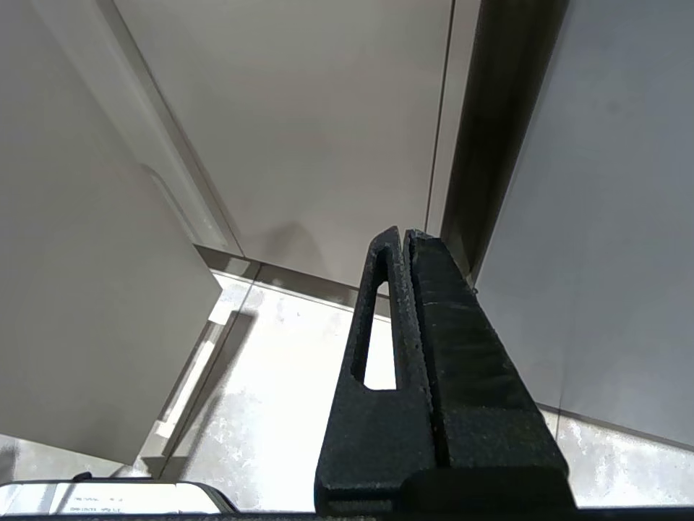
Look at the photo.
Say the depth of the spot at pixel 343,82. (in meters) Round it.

It's about 0.42 meters away.

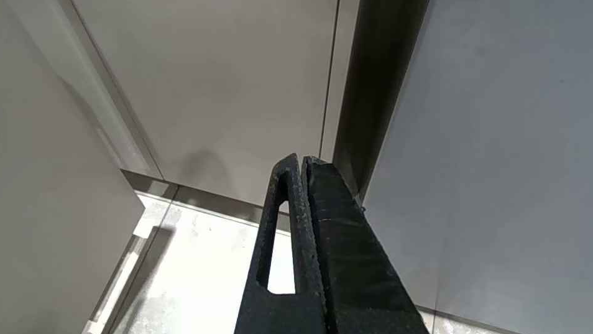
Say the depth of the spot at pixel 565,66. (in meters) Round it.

It's about 0.26 meters away.

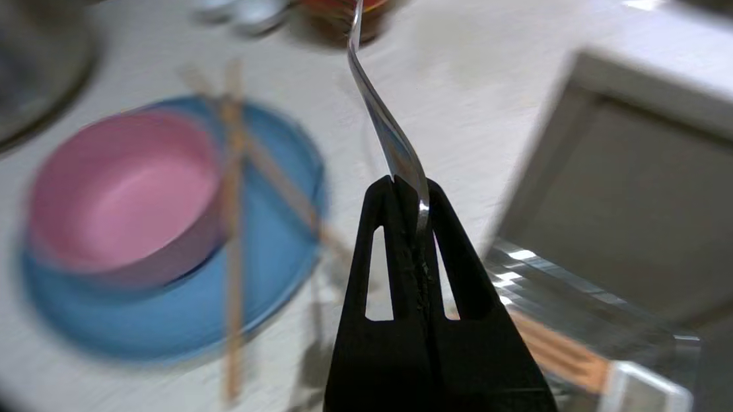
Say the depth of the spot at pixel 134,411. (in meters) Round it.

It's about 0.25 meters away.

